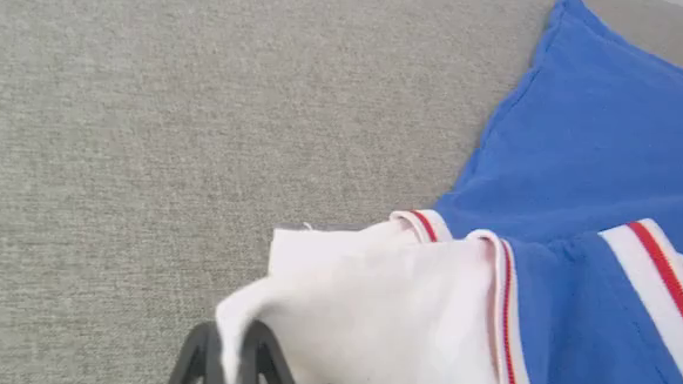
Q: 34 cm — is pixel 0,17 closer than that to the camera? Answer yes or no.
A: yes
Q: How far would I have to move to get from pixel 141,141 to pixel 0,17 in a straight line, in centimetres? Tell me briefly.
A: Pixel 0,17 lies at a distance from pixel 141,141 of about 8.7 cm.
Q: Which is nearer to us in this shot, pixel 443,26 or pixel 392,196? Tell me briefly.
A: Checking pixel 443,26 against pixel 392,196, the one with less depth is pixel 392,196.
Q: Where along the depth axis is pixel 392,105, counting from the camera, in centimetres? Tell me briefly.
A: The distance between the lens and pixel 392,105 is 28.6 cm.
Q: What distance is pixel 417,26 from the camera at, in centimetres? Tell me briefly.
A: From the viewpoint of this photo, pixel 417,26 is 33.9 cm away.
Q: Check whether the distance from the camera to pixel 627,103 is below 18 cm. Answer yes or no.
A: no
